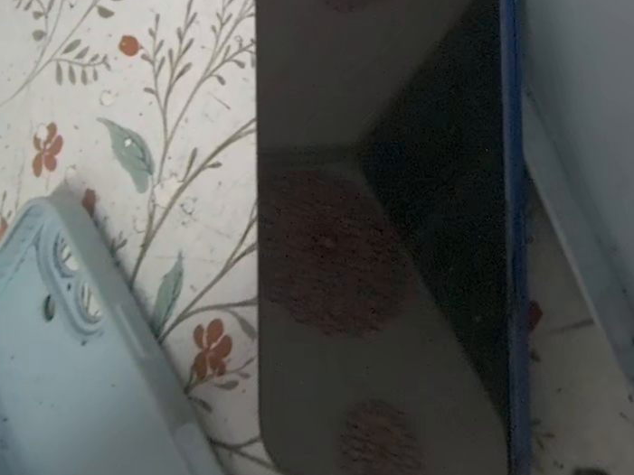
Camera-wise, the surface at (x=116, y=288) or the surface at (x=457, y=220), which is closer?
The surface at (x=457, y=220).
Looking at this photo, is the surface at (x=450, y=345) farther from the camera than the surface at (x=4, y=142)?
No.
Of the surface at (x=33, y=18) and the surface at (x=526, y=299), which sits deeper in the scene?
The surface at (x=33, y=18).
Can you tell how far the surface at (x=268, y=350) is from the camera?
Approximately 161 mm.
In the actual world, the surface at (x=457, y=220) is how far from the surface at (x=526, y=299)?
Approximately 20 mm.
